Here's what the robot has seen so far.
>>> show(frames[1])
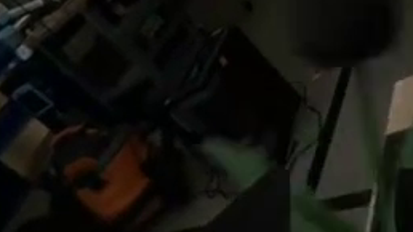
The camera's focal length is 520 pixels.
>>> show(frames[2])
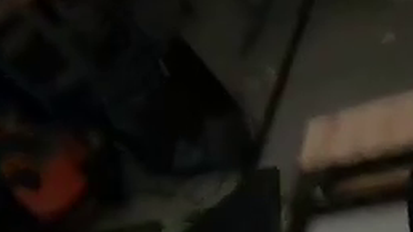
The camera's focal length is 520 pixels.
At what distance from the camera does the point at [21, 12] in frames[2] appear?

11.1 feet

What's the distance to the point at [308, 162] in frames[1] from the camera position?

7.1 feet

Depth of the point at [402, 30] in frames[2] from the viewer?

7.3 feet

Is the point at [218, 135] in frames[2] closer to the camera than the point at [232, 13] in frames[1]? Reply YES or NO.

YES

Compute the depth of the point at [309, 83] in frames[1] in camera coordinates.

8.6 feet

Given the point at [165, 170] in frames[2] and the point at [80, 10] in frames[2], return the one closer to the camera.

The point at [165, 170] in frames[2]

